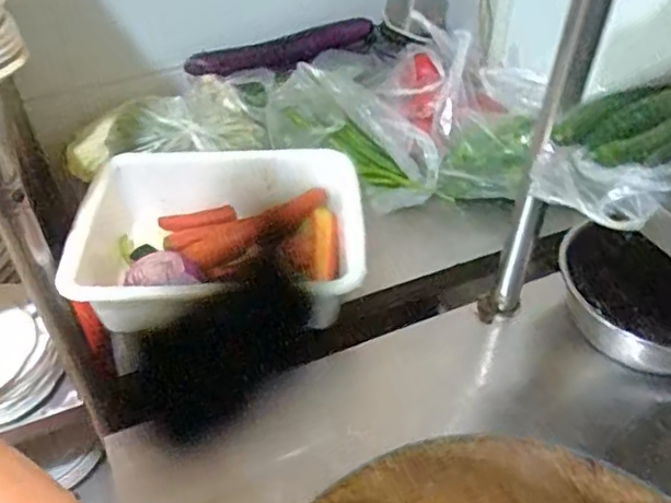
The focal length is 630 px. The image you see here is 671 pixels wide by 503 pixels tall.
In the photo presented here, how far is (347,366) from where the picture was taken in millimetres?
806

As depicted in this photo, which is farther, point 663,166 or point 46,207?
point 46,207

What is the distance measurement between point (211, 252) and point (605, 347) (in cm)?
56.3

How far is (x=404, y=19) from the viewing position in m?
1.172

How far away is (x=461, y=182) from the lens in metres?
1.008

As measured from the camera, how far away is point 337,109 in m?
1.019

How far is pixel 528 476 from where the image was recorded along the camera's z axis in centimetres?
54.8

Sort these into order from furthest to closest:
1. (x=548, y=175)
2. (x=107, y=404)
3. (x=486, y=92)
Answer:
(x=486, y=92) > (x=107, y=404) > (x=548, y=175)

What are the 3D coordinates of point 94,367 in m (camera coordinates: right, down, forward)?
(-0.366, 0.177, 0.937)

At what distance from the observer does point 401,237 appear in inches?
38.90

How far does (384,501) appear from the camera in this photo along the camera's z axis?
52.5cm

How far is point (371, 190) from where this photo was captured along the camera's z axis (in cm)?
99.8

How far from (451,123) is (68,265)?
2.018 feet

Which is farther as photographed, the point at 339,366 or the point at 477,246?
the point at 477,246

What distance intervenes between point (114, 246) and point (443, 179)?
1.714ft

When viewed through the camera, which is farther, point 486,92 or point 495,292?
point 486,92

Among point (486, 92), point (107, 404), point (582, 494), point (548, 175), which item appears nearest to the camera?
point (582, 494)

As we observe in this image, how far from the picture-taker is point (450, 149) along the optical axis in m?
1.022

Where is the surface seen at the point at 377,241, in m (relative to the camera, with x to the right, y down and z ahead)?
(0.063, -0.016, 0.981)

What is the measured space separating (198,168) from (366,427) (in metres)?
0.450

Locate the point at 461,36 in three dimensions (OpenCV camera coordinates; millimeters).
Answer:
(197, -338, 1008)

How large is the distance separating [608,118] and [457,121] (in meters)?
0.374

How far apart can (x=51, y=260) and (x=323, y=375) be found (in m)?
0.391
